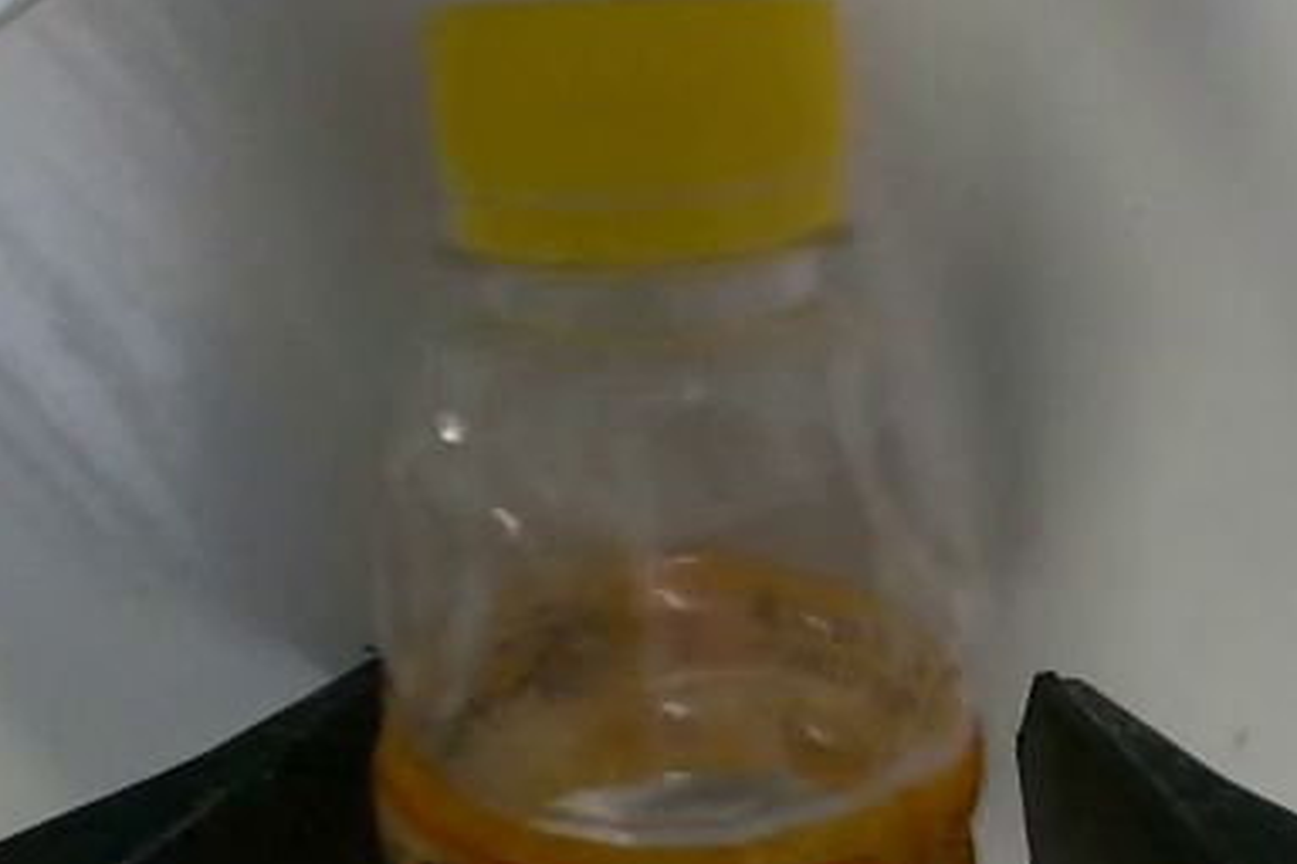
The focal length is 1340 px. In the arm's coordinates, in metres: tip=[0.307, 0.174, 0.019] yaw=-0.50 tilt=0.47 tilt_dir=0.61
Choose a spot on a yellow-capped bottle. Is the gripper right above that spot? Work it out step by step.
Yellow-capped bottle: at (678, 770)
Where the gripper would land: (717, 696)
Gap right in the image: about -0.010 m
Gap up in the image: about 0.015 m, after correcting for the viewing angle (in raw pixels, the point is below the landing spot)
Image right, in the arm's axes = (cos(yaw), sin(yaw)) = (cos(-0.50), sin(-0.50)) = (0.878, -0.479)
Image up, in the arm's axes = (-sin(yaw), cos(yaw)) = (0.479, 0.878)
Move = gap right * image right + gap up * image up = -0.010 * (0.878, -0.479) + 0.015 * (0.479, 0.878) = (-0.002, 0.018) m
Goal = tip + move = (0.307, 0.174) + (-0.002, 0.018) = (0.305, 0.192) m
Distance to move = sqrt((-0.002)^2 + 0.018^2) = 0.018 m
Lined up (within 0.02 m)? 0.018 < 0.02, so yes
